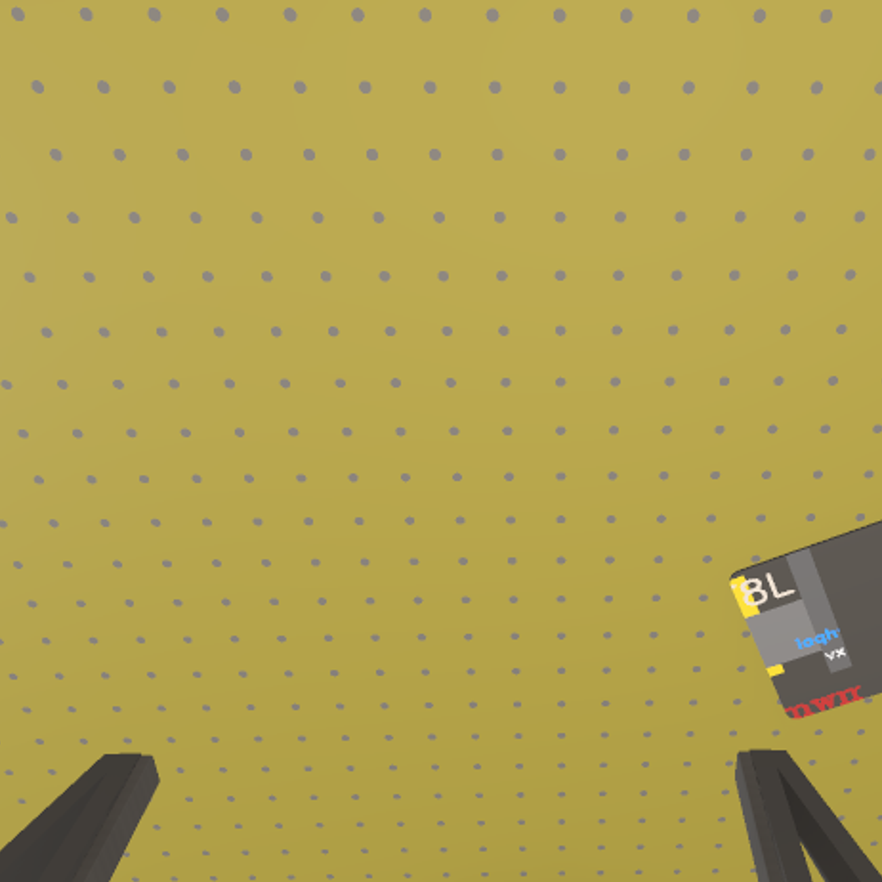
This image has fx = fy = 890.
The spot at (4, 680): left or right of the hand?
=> That's left.
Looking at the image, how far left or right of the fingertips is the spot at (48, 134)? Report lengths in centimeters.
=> Looks like 8.2 cm to the left.
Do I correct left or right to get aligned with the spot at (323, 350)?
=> It's left for the spot at (323, 350).
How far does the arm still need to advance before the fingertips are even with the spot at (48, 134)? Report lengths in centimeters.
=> The spot at (48, 134): 10.1 cm.
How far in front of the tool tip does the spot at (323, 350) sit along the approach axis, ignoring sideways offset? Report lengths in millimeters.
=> The spot at (323, 350) is 103 mm ahead.
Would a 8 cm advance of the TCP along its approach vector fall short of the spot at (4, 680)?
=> Yep
